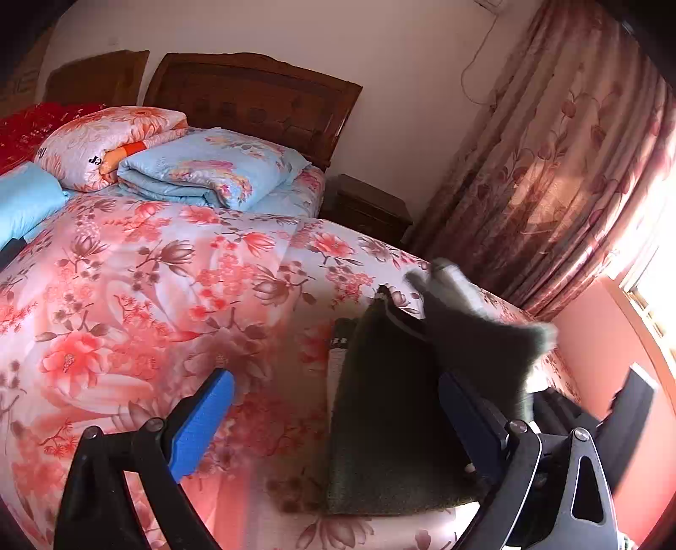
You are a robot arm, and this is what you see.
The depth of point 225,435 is 0.17 m.
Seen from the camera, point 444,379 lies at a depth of 0.11 m.
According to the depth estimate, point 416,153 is 1.48 m from the camera.
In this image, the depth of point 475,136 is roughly 1.21 m.
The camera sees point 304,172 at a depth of 1.31 m.
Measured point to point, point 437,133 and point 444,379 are 1.78 m apart.
